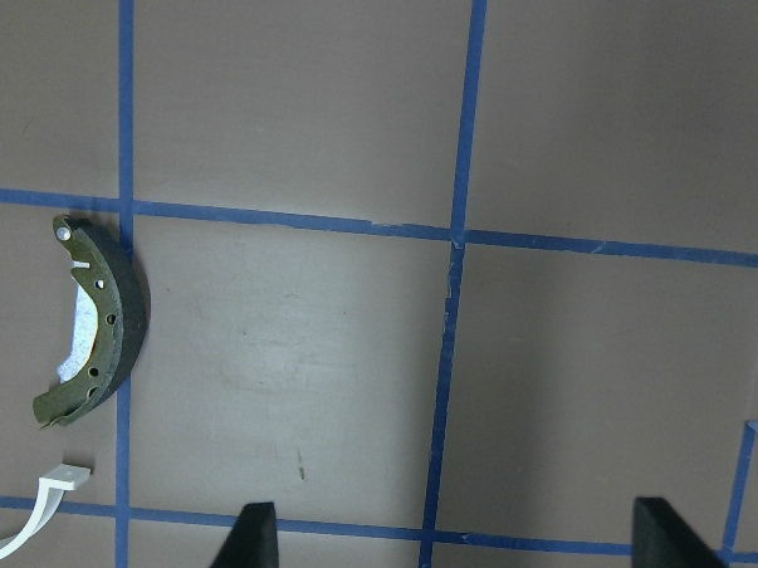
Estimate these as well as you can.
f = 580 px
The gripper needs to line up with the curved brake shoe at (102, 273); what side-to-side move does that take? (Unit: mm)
About 221 millimeters to the left, I think.
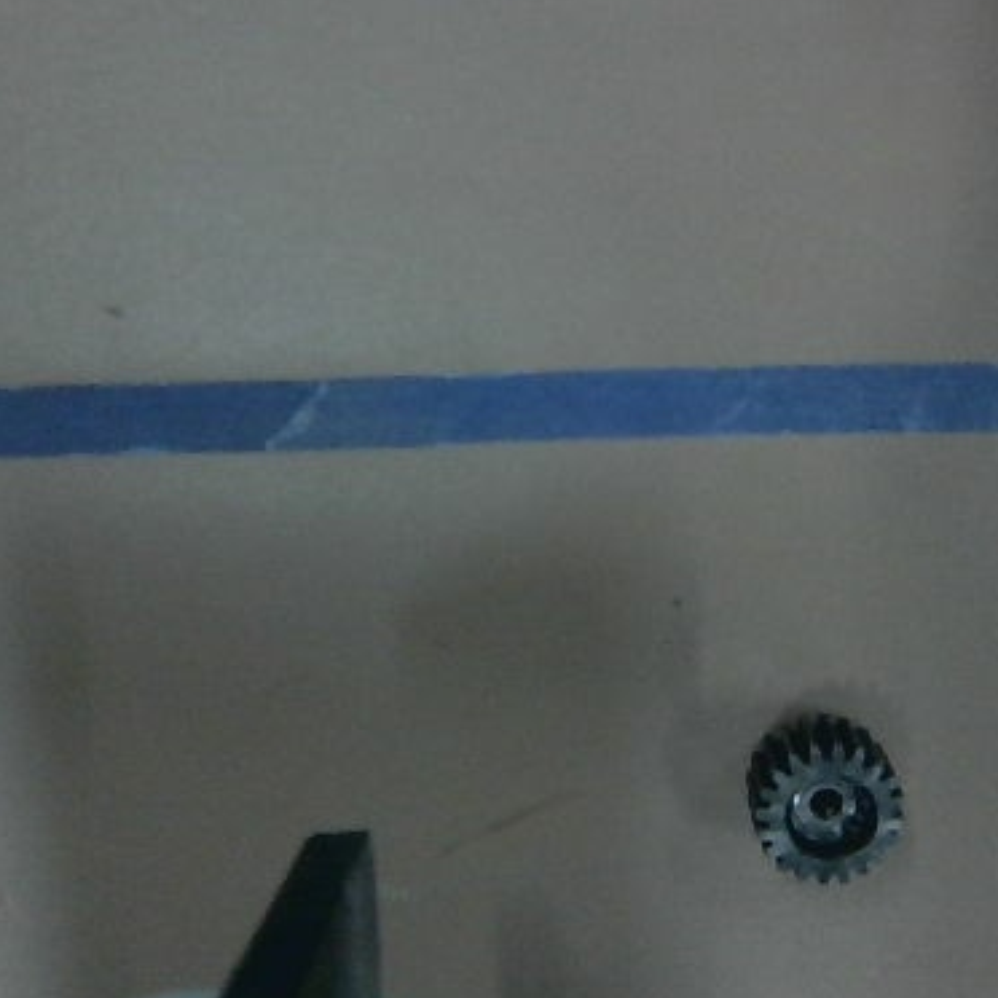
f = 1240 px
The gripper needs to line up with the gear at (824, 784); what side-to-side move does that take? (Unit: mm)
About 14 millimeters to the right, I think.
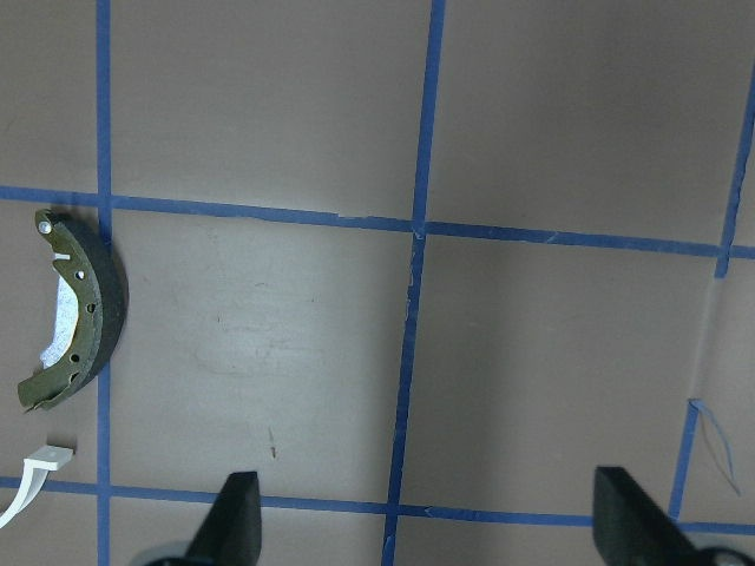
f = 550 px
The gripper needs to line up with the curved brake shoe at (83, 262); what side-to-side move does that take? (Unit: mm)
About 227 millimeters to the left, I think.
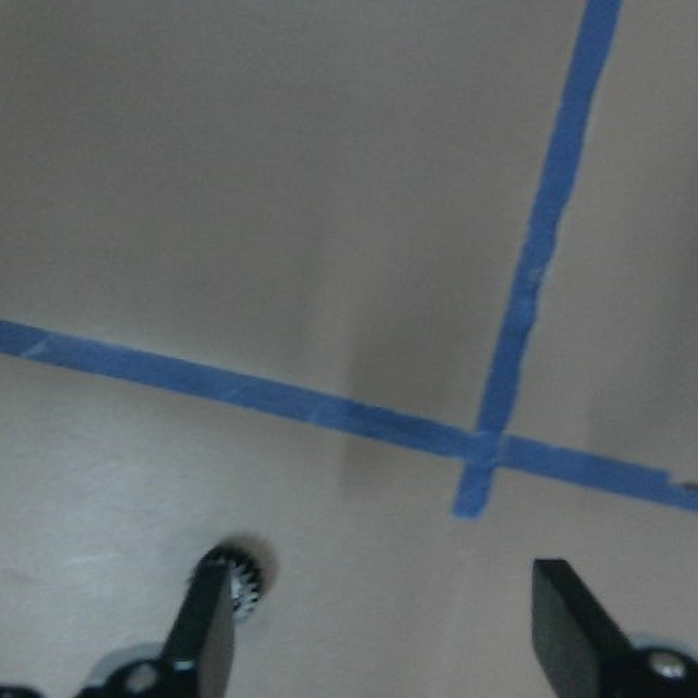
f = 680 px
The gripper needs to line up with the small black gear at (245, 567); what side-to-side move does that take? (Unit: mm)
About 40 millimeters to the left, I think.
